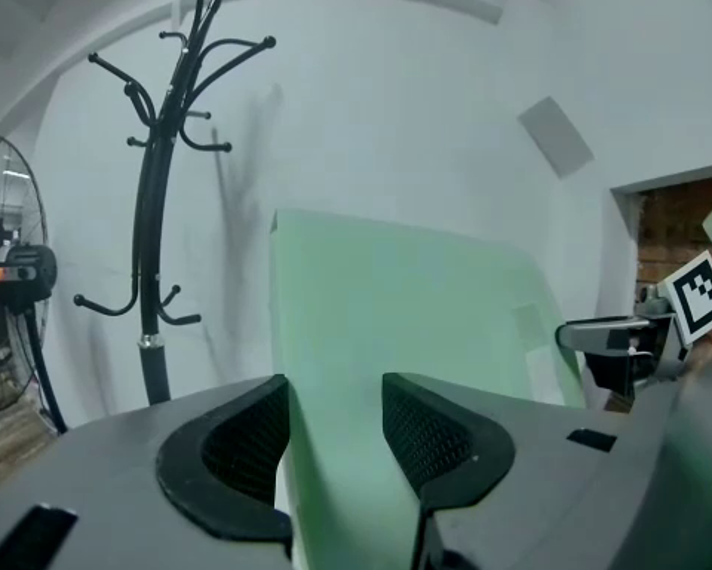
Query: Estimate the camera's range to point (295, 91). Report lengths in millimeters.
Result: 472 millimeters, roughly.
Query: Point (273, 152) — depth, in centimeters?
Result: The depth is 49.3 centimeters.
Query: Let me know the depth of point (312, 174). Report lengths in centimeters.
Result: Depth: 50.8 centimeters.
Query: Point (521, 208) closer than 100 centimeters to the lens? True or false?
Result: true
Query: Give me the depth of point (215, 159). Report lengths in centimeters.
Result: 48.1 centimeters.
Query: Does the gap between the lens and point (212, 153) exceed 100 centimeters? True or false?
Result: false
